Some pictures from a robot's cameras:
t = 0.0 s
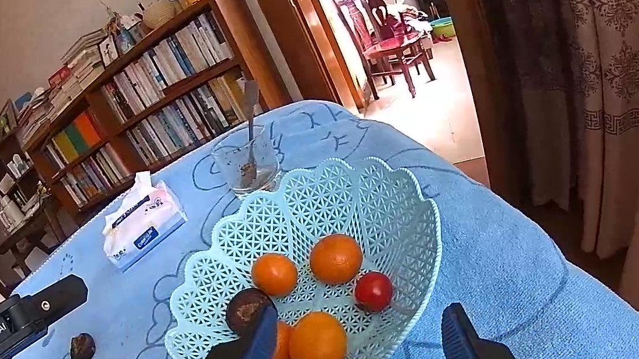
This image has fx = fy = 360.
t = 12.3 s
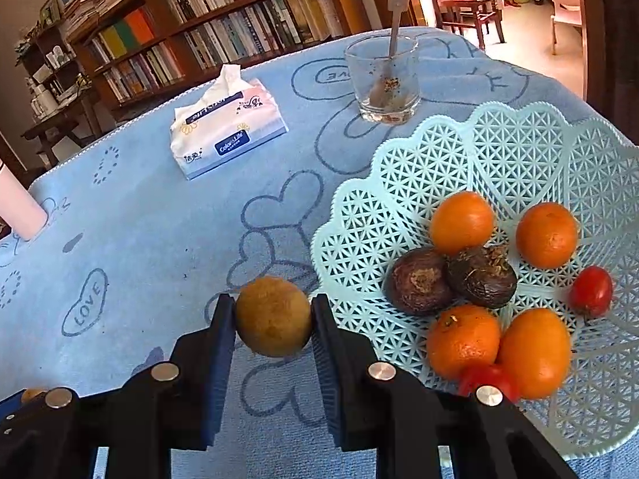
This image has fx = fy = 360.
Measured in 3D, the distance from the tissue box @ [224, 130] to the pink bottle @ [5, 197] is 38.3 centimetres.
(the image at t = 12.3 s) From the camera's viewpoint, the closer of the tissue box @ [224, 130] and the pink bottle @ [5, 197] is the tissue box.
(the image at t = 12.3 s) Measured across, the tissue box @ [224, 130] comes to 12.5 centimetres.
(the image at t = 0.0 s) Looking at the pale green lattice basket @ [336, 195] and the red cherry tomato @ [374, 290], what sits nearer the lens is the red cherry tomato.
